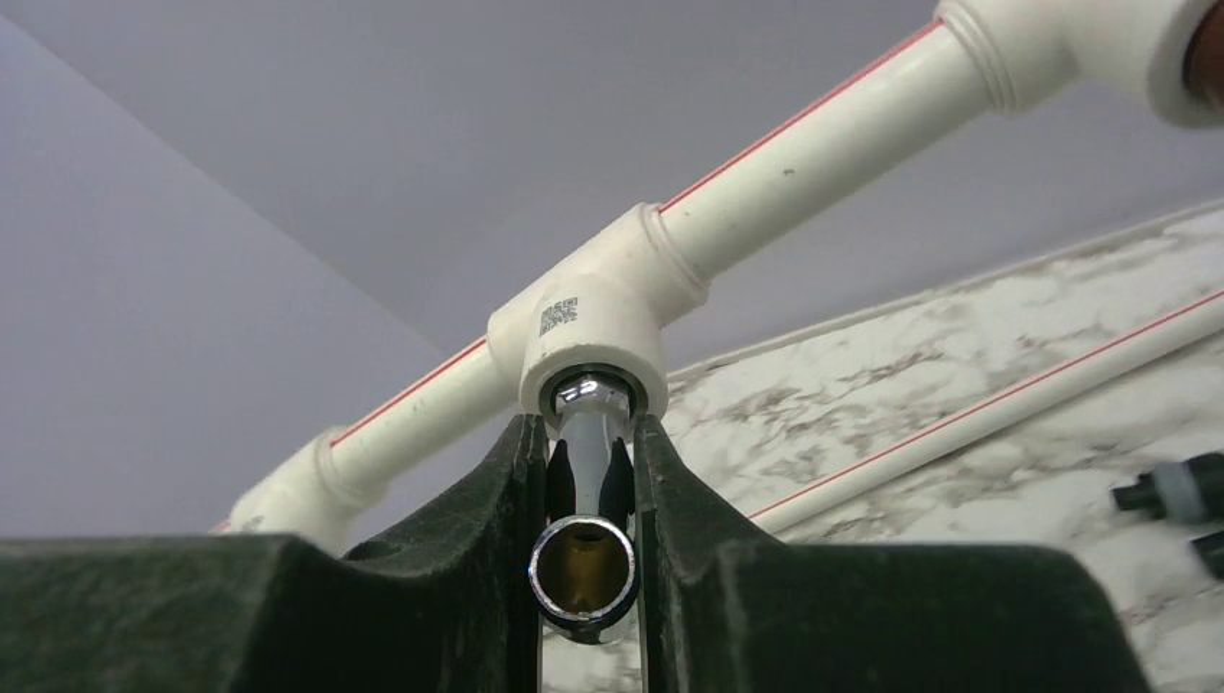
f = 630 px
Q: Could you tell me the width of the white pipe at (x=920, y=93) in cm? A rough figure will do. Just the number.
A: 2
Q: Work out how far the white pipe at (x=920, y=93) is from the camera's viewpoint. [cm] A rough figure will do. Just the number.
A: 14
